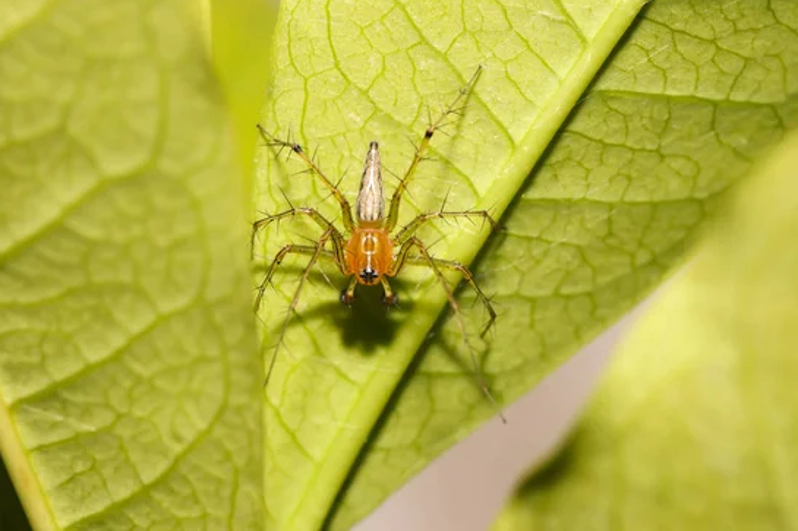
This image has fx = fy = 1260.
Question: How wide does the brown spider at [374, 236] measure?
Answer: 1.6 cm

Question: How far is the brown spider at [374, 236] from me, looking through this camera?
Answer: 8.5 cm

